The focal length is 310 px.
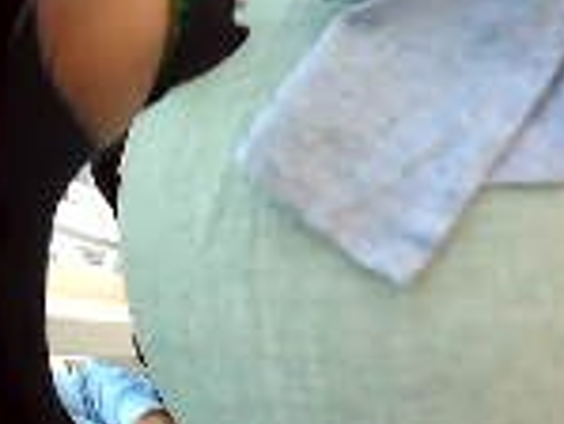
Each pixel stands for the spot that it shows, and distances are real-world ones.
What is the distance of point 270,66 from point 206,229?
0.375 feet

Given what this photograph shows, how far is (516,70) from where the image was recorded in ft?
0.358

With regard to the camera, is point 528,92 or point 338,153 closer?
point 528,92

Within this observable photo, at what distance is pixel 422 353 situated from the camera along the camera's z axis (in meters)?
0.125

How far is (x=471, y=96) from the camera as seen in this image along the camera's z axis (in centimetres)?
12.2

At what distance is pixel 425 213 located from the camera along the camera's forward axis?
0.129 m

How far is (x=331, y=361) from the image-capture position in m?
0.152

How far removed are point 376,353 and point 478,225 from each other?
8.0 centimetres

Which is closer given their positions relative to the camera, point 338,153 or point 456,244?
point 456,244

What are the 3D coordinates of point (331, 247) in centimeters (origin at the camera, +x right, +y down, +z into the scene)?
(2.4, 1.8, 15.7)

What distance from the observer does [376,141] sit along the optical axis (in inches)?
5.79

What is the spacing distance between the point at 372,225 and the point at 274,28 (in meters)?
0.175

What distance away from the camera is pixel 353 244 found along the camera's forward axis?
5.84 inches

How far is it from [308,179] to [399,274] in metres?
0.067

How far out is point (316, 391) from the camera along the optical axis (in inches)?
6.12

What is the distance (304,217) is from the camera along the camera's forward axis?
0.546 feet

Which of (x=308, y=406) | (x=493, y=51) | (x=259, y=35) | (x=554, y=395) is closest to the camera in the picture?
(x=554, y=395)

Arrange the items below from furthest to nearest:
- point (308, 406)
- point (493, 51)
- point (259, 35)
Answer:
point (259, 35)
point (308, 406)
point (493, 51)

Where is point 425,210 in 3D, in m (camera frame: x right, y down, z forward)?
(0.064, 0.000, 0.130)

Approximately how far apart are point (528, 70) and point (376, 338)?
0.155m

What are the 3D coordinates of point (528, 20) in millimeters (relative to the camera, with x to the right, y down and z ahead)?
(113, -104, 103)

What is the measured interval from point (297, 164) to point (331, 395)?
0.396ft
